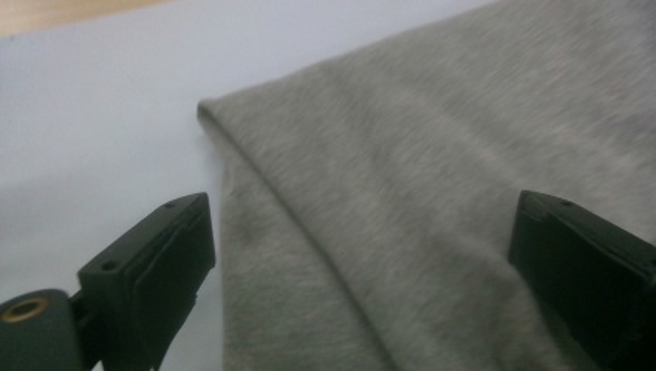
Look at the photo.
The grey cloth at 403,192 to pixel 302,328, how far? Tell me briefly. 0.045 m
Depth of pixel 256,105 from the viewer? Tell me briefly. Looks like 0.114 m.
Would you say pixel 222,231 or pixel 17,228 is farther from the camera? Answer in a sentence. Pixel 17,228 is the farther one.
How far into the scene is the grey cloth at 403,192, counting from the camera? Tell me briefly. Estimated at 0.096 m.
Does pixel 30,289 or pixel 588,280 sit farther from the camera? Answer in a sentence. I'd go with pixel 30,289.
